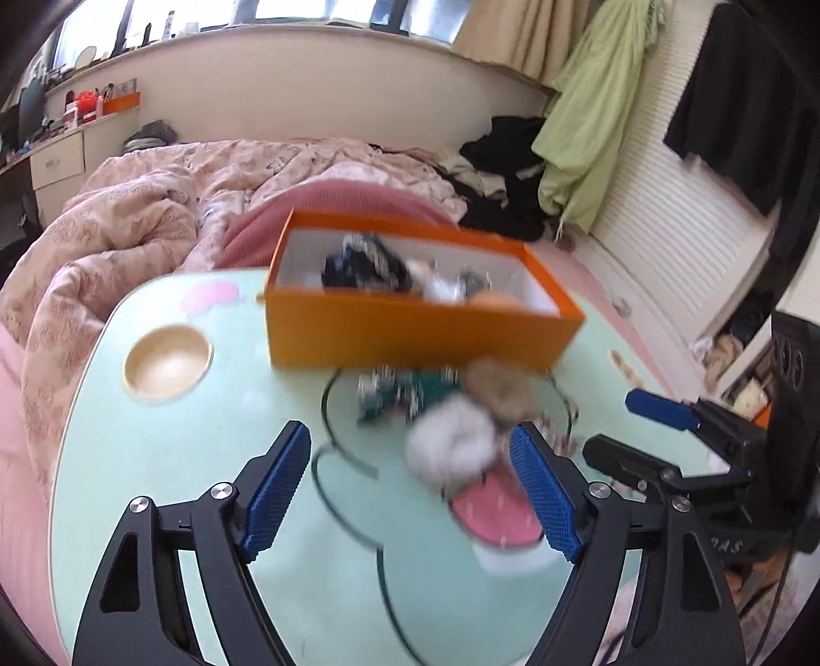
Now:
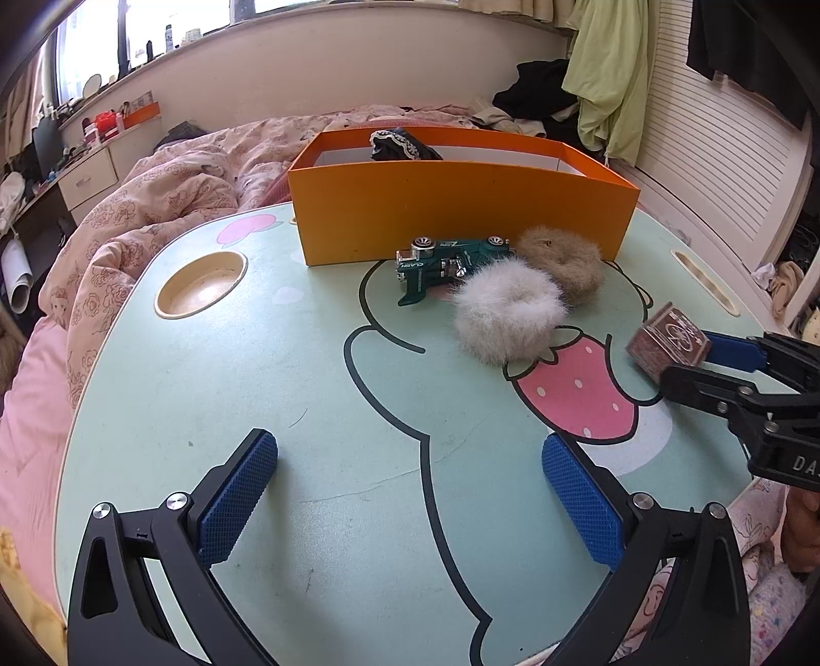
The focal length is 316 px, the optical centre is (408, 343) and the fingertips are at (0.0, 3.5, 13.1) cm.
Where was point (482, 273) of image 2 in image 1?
[433, 416]
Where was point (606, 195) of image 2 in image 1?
[553, 327]
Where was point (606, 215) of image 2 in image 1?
[549, 344]
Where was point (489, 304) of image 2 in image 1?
[436, 449]
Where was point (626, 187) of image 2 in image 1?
[576, 320]
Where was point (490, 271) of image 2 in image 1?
[440, 416]
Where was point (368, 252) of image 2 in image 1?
[330, 363]
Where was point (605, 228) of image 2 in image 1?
[545, 354]
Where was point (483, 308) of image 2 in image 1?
[432, 453]
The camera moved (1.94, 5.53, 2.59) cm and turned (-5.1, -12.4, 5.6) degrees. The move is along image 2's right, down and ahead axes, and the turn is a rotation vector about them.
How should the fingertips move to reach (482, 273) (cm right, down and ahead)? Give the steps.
Match in image 1: (433, 416)
Lens distortion: small
Corrected for the turn = (433, 416) rotated by (5.1, 12.4, -5.6) degrees = (509, 383)
Disparity in y = 383 - 273 = 110 px
Pixels from centre = 383 - 343 = 40 px
Depth = (focal length * move down - pixels from centre * move ahead) / disparity = (316 * 5.53 - 40 * 2.59) / 110 = (1747.48 - 103.6) / 110 = 1643.88 / 110 = 14.9 cm
Right of the camera: about 3.7 cm
Down from the camera: about -3.4 cm
Offset = (right, down, depth) - fingertips = (3.7, -3.4, 14.9) - (0.0, 3.5, 13.1) = (3.7, -6.9, 1.8) cm
Is that point where the fingertips would close? no
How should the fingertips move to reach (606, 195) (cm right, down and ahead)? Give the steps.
Match in image 1: (553, 327)
Lens distortion: too large to triangulate
Depth: about 16.5 cm
Right of the camera: about 13.4 cm
Down from the camera: about -10.0 cm
Offset = (right, down, depth) - fingertips = (13.4, -10.0, 16.5) - (0.0, 3.5, 13.1) = (13.4, -13.5, 3.4) cm
Is that point where the fingertips would close? no
